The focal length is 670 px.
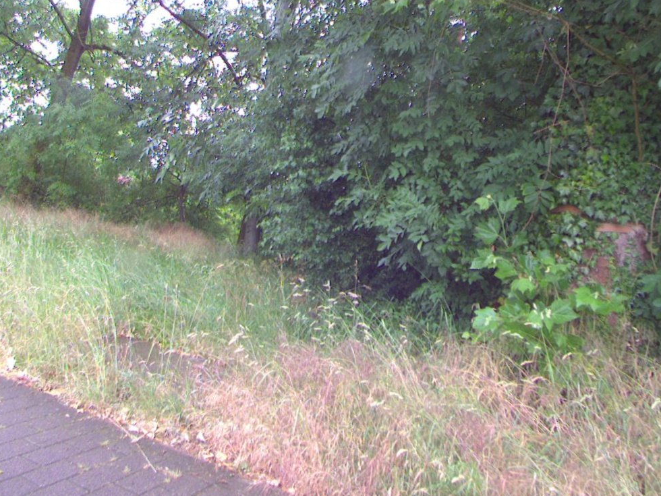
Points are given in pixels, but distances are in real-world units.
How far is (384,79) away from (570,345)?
198 centimetres

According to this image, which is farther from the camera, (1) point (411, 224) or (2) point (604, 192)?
(1) point (411, 224)

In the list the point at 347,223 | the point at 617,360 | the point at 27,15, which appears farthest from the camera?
the point at 27,15

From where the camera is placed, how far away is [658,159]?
4.25m

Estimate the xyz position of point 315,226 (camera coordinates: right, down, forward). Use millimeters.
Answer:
(-137, -182, 5761)

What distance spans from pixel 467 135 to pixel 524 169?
46cm

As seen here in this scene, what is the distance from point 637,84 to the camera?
4092 millimetres

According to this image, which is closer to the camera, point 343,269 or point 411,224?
point 411,224

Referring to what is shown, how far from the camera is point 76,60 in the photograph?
15647 millimetres

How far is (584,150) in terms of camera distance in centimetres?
437

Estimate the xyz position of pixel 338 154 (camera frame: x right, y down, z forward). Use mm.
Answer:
(54, -730, 5398)

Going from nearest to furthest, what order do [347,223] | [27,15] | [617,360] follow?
[617,360] < [347,223] < [27,15]

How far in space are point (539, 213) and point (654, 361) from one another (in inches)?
41.3

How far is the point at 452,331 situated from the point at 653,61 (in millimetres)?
2027

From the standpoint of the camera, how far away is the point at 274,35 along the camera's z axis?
4.81 metres

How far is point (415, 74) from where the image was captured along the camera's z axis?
172 inches

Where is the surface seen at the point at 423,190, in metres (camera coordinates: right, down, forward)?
(0.62, -0.38, 4.53)

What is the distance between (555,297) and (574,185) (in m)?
0.79

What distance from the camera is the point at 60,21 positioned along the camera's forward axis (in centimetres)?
1665

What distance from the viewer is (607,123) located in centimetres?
425

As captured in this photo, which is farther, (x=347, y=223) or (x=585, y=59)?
(x=347, y=223)

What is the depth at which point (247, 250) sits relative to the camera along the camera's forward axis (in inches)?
560

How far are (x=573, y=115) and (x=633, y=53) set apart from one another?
55 centimetres
